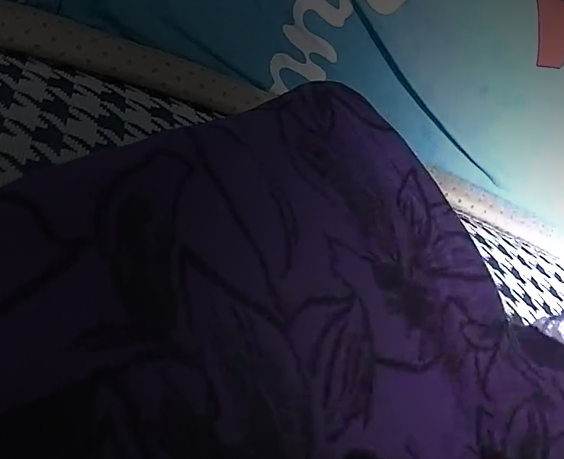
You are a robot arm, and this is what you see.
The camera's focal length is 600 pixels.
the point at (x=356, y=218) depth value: 19.6 cm
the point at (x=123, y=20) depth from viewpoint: 29.9 cm
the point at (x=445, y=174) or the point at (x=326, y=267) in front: the point at (x=326, y=267)
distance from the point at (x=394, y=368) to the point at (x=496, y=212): 29.5 cm
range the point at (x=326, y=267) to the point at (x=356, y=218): 3.0 cm
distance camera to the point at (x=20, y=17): 26.5 cm
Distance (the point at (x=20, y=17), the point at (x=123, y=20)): 5.5 cm
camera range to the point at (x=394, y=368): 16.9 cm
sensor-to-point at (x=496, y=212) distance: 43.0 cm
